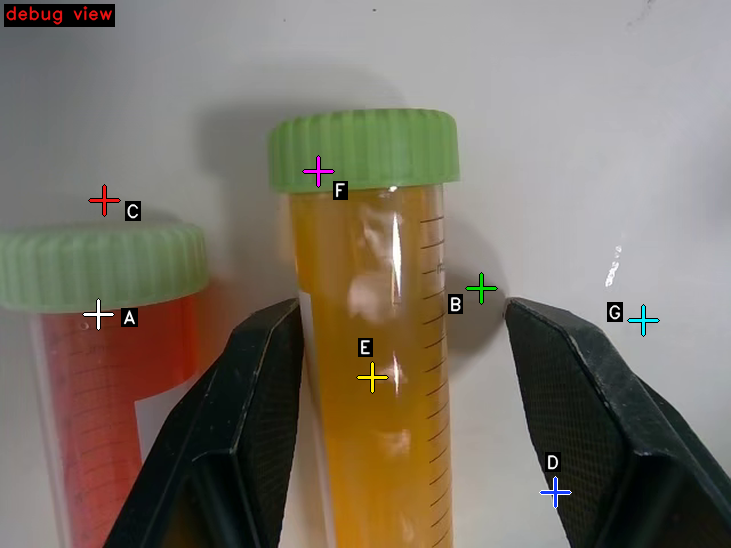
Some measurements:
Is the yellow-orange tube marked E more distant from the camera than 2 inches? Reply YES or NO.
YES
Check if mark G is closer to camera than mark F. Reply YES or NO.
NO
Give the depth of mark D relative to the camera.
approximately 3.2 inches
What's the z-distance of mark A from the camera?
approximately 3.3 inches
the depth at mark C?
approximately 4.0 inches
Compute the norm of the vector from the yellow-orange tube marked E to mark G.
approximately 2.6 inches
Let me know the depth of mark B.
approximately 4.0 inches
